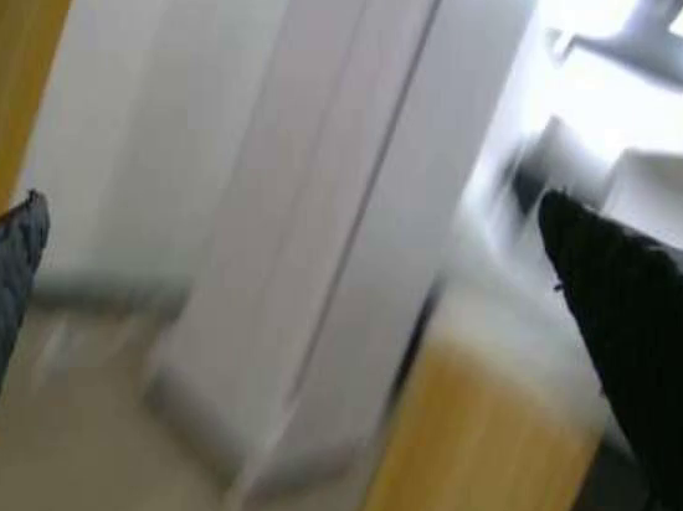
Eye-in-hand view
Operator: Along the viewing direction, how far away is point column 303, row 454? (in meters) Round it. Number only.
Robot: 1.21
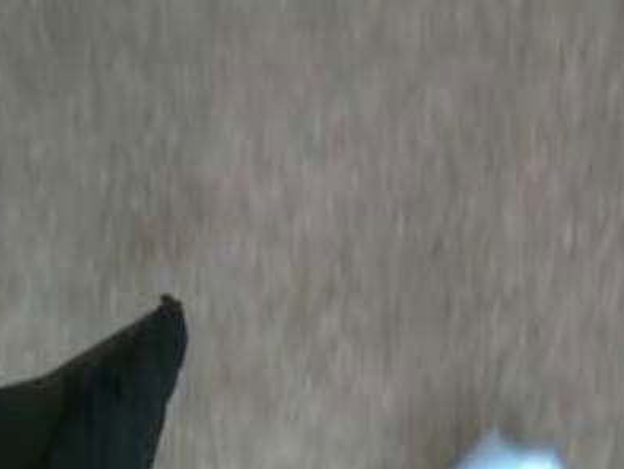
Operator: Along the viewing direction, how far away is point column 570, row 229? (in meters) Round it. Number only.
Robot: 0.25
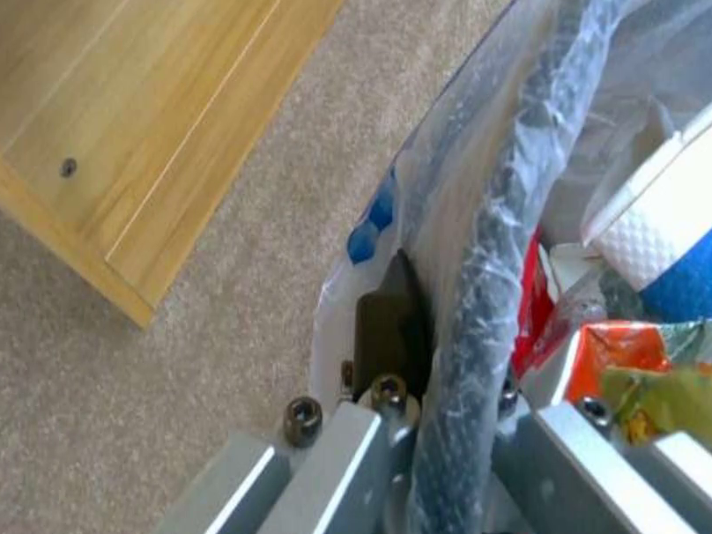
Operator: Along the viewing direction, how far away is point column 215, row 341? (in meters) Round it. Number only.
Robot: 0.42
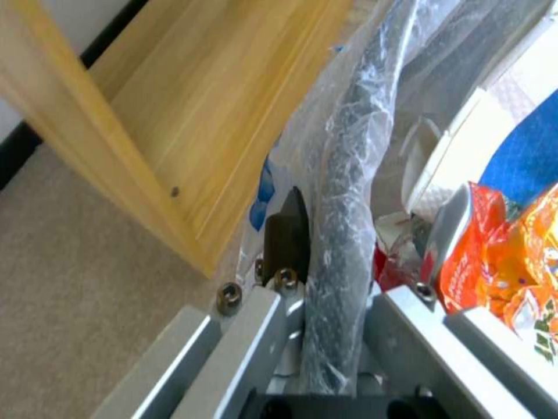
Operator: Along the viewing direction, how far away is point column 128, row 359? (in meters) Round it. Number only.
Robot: 0.45
